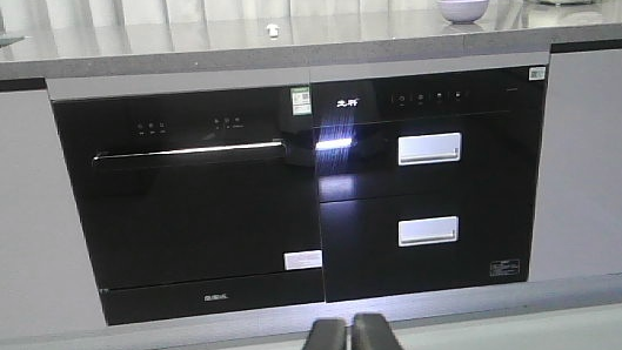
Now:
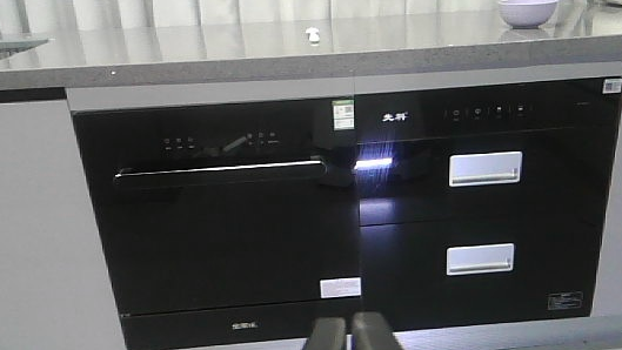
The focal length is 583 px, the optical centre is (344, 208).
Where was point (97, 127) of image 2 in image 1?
[74, 114]
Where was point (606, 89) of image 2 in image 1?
[531, 76]
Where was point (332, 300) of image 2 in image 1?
[295, 271]
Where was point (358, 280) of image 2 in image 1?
[319, 252]
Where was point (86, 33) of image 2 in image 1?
[59, 31]
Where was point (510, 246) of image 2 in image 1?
[454, 218]
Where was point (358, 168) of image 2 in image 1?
[317, 149]
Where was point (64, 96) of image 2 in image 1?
[44, 86]
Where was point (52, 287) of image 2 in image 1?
[34, 265]
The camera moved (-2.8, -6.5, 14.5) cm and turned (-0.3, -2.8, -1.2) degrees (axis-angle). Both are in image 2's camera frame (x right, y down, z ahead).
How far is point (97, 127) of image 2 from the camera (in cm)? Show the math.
Same point in image 1: (74, 114)
Lens distortion: small
With the camera's turn undone = (74, 114) rotated by (0.3, 2.8, 1.2) degrees = (110, 108)
Disparity in y = 108 - 127 = -19 px
Pixels from centre = 108 - 208 = -100 px
Depth = (focal length * move down - pixels from centre * move ahead) / disparity = (583 * (-6.5) - (-100) * 14.5) / (-19) = (-3789.5 - (-1450)) / (-19) = -2339.5 / (-19) = 123.1 cm
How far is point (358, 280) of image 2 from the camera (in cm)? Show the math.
Same point in image 1: (319, 252)
Lens distortion: small
With the camera's turn undone = (319, 252) rotated by (0.3, 2.8, 1.2) degrees = (347, 249)
Disparity in y = 249 - 280 = -31 px
Pixels from centre = 249 - 208 = 41 px
Depth = (focal length * move down - pixels from centre * move ahead) / disparity = (583 * (-6.5) - 41 * 14.5) / (-31) = (-3789.5 - 594.5) / (-31) = -4384 / (-31) = 141.4 cm
